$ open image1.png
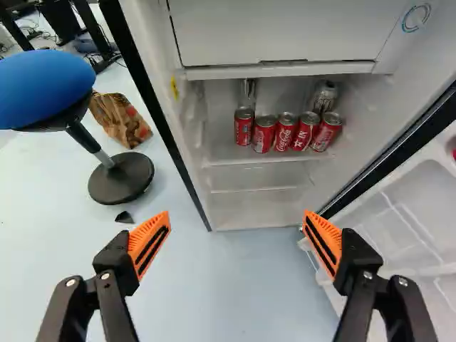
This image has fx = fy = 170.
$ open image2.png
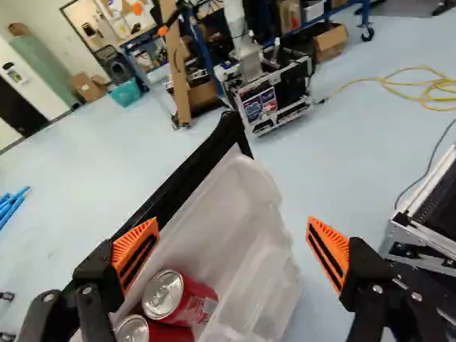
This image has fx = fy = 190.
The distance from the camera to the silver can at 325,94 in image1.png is 43 cm.
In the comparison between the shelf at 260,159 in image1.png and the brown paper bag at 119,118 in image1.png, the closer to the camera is the shelf.
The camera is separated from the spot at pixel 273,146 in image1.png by 50 cm.
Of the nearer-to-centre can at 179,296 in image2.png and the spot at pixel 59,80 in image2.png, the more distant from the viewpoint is the spot at pixel 59,80 in image2.png.
